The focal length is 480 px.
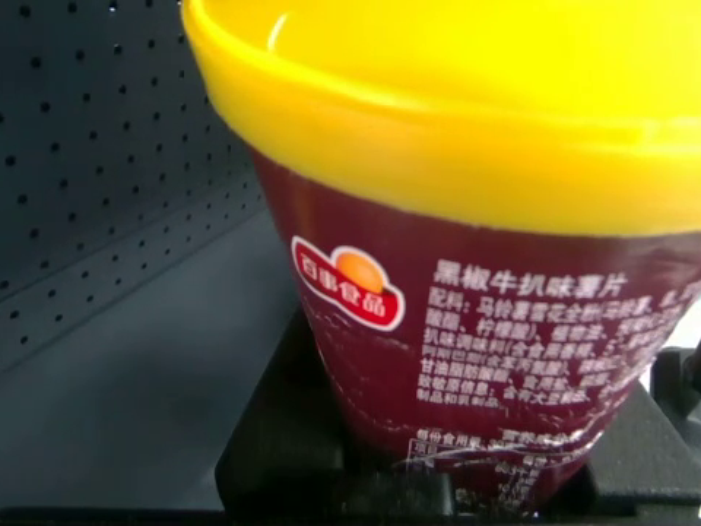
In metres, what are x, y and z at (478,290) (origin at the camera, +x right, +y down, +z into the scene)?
(0.012, 0.002, 0.042)

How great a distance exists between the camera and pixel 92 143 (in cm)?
31.0

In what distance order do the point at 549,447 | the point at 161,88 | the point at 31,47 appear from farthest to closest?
the point at 161,88 → the point at 31,47 → the point at 549,447

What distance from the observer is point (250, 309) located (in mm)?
418

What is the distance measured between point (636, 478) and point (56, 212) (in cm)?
33.3

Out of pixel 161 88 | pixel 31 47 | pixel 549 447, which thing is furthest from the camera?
pixel 161 88

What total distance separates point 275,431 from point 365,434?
15 millimetres

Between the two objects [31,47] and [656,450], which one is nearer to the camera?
[656,450]

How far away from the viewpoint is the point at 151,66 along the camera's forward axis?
1.052ft

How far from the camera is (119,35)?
29.2 cm

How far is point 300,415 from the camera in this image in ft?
0.250

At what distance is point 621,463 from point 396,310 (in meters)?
0.047

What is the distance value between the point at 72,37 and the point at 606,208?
313 millimetres

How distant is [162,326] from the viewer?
1.240 feet

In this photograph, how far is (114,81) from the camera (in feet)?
0.996

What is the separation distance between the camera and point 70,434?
30.0cm

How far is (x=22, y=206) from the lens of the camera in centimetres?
28.8

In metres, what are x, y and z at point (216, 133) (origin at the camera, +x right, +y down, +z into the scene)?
(-0.108, -0.106, 0.404)

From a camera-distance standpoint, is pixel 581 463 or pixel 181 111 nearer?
pixel 581 463

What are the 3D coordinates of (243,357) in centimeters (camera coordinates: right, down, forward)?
(-8.1, 7.2, 37.6)

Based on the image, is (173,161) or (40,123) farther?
(173,161)

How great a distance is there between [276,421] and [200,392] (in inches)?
11.42

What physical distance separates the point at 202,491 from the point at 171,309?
0.152 m
